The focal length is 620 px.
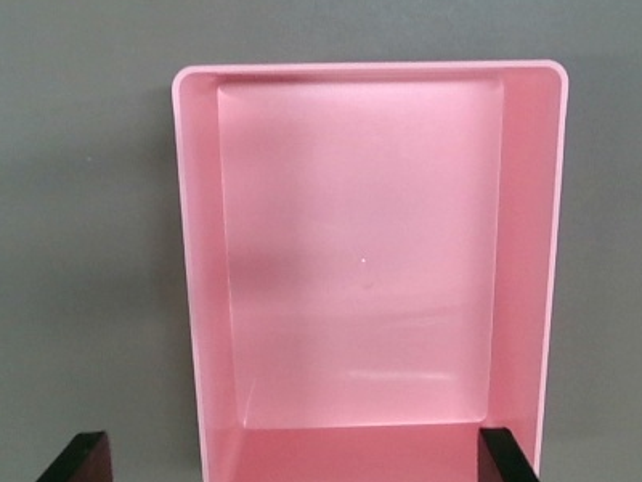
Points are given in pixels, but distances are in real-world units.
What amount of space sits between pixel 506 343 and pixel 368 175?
171 mm

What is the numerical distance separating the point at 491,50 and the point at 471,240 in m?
0.148

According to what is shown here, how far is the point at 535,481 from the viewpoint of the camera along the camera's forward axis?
0.123m

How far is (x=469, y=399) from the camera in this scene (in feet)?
1.768

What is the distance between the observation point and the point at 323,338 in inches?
20.56

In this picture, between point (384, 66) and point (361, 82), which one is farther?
point (361, 82)

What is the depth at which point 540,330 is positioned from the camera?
427 mm

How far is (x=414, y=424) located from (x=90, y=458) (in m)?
0.442

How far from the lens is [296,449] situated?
1.723 ft

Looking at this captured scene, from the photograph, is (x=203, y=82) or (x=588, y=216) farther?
(x=588, y=216)

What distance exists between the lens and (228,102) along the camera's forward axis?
1.532 ft

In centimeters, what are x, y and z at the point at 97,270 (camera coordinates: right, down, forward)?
(-18.0, 2.4, 50.6)

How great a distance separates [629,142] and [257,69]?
0.980ft

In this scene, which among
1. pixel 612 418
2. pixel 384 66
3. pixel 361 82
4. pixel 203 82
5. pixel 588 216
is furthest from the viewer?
pixel 612 418

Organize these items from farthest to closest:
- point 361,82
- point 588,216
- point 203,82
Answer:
point 588,216 > point 361,82 > point 203,82

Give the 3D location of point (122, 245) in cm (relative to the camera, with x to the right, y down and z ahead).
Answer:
(-15.8, 0.3, 49.9)

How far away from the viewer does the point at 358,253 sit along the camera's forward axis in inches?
19.71

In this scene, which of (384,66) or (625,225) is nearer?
(384,66)

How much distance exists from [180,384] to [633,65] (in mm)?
444

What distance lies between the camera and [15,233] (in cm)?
49.7

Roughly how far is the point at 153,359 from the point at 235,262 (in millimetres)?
111

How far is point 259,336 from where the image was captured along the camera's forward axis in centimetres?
52.2

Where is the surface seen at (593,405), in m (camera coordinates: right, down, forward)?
(0.237, 0.143, 0.540)
